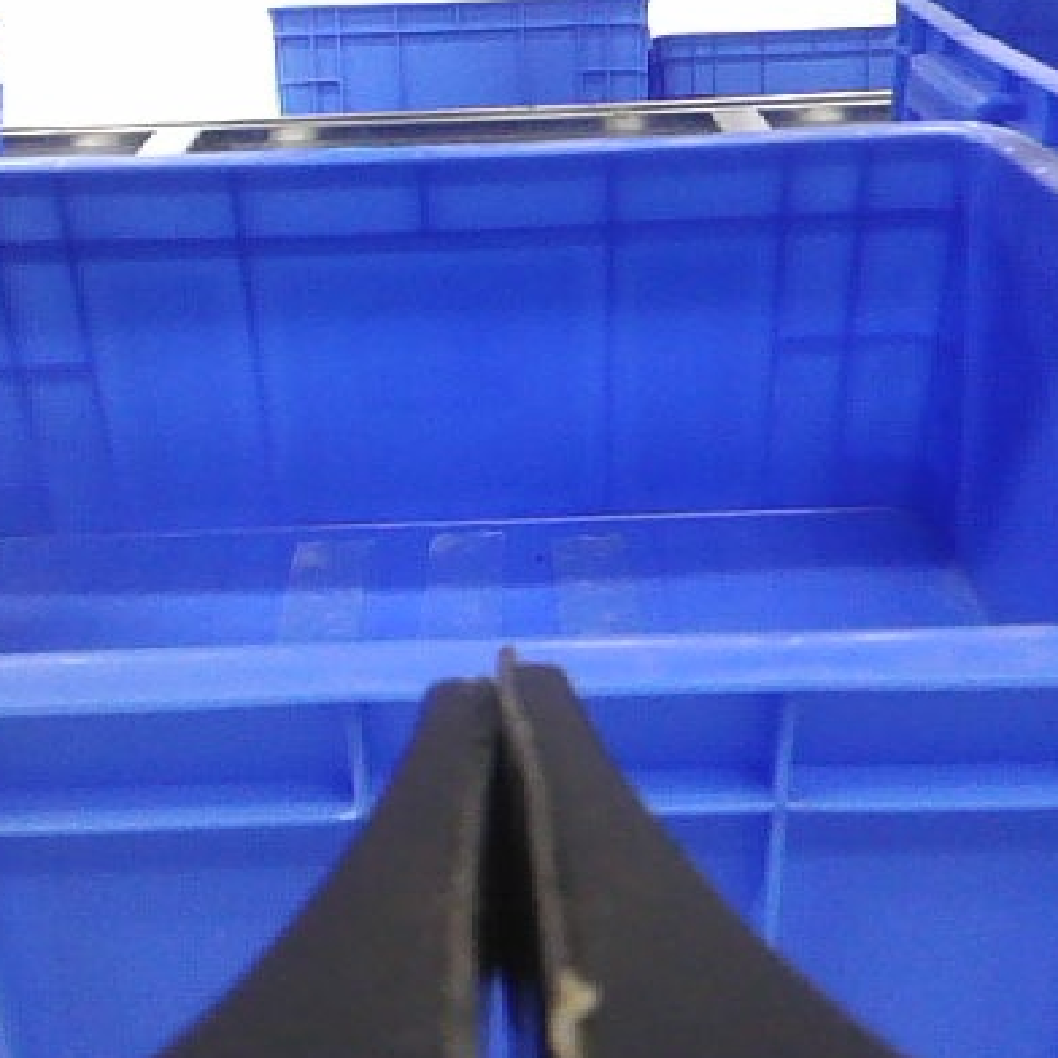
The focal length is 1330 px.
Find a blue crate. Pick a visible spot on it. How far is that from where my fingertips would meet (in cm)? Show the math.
Where the fingertips would meet: at (506, 773), depth ≈ 11.7 cm
Blue crate: at (514, 49), depth ≈ 153.0 cm
Ahead = object depth − fingertip depth = 153.0 − 11.7 = 141.3 cm
Right of the fingertips ≈ 4.5 cm
Down from the fingertips ≈ -44.5 cm
Distance = √(ahead² + right² + down²) = √(141.3² + 4.5² + (-44.5)²) = 148.2 cm
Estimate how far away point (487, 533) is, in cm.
54.5
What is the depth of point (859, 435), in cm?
53.5
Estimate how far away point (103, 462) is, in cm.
54.0
